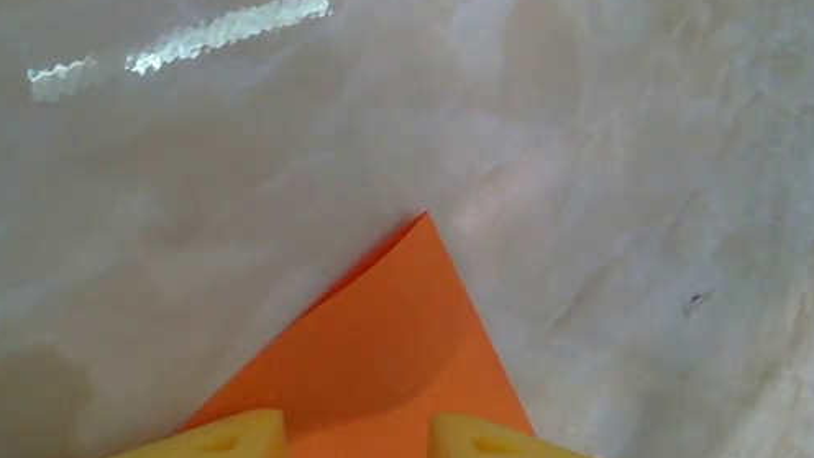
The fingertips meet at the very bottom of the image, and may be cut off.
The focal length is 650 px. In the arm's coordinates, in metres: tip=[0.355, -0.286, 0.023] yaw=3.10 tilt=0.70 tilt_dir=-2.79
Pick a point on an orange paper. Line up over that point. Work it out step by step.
Orange paper: pixel (391, 348)
Spot straight below the gripper: (332, 424)
Error right in the picture ≈ 0.012 m
Error up in the picture ≈ 0.009 m
Picture right, in the arm's axes = (cos(yaw), sin(yaw)) = (cos(3.10), sin(3.10)) = (-0.999, 0.042)
Picture up, in the arm's axes = (-sin(yaw), cos(yaw)) = (-0.042, -0.999)
Move = error right × picture right + error up × picture up = 0.012 × (-0.999, 0.042) + 0.009 × (-0.042, -0.999) = (-0.012, -0.008) m
Target = tip + move = (0.355, -0.286) + (-0.012, -0.008) = (0.343, -0.294) m
Length of the move = √((-0.012)² + (-0.008)²) = 0.014 m
Lined up already (within 0.02 m)? 0.014 < 0.02, so yes
